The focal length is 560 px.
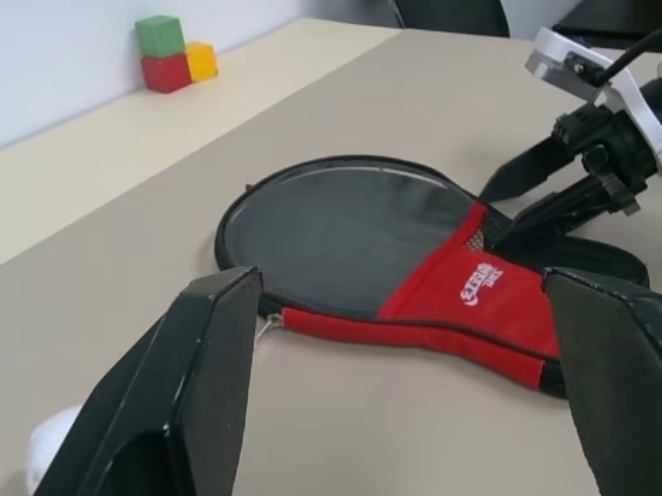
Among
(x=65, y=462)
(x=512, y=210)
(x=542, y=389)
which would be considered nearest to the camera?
(x=65, y=462)

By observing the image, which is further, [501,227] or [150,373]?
[501,227]

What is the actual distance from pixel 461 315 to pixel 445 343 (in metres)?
0.03

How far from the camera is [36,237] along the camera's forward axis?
18.21 inches

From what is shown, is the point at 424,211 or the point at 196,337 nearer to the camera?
the point at 196,337

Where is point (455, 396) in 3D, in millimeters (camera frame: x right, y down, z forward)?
(64, 76, 285)

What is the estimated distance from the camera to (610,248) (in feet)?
1.14

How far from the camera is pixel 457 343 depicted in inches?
11.95

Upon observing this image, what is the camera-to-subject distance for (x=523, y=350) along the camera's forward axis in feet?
0.94

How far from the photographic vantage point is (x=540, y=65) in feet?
1.17

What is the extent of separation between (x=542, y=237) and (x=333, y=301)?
0.486 ft

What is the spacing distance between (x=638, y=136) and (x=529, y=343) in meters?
0.14

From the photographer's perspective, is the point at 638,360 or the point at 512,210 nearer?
the point at 638,360

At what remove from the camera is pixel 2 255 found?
44.5 cm

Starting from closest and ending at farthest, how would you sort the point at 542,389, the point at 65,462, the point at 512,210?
the point at 65,462
the point at 542,389
the point at 512,210

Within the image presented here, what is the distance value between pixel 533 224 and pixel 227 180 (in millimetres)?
261

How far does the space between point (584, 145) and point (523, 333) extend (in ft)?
0.41

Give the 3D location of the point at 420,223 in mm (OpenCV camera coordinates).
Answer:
(64, -18, 401)

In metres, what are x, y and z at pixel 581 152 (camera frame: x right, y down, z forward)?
(0.157, -0.060, 0.340)

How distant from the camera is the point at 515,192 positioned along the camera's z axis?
15.86 inches

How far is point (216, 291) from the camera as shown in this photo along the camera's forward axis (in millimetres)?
81

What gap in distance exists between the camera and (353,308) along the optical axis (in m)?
0.33

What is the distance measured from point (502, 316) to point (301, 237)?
6.02 inches
